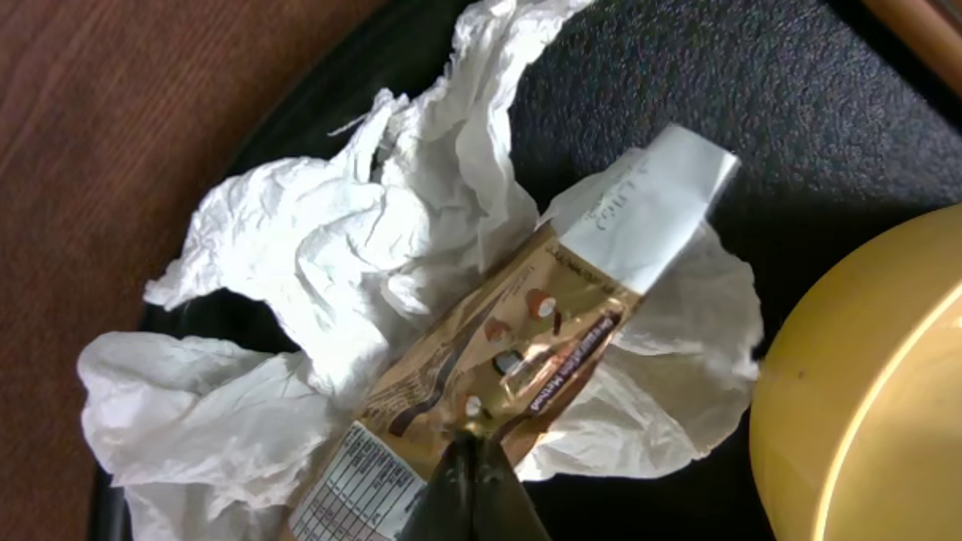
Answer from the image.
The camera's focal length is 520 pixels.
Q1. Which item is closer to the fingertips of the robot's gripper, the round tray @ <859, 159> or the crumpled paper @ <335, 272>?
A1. crumpled paper

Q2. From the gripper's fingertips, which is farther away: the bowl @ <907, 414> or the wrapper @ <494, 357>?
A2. bowl

